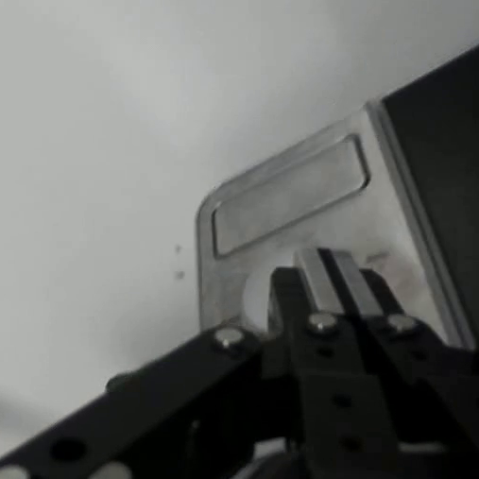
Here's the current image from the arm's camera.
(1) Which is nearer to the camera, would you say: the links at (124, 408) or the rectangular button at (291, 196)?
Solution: links
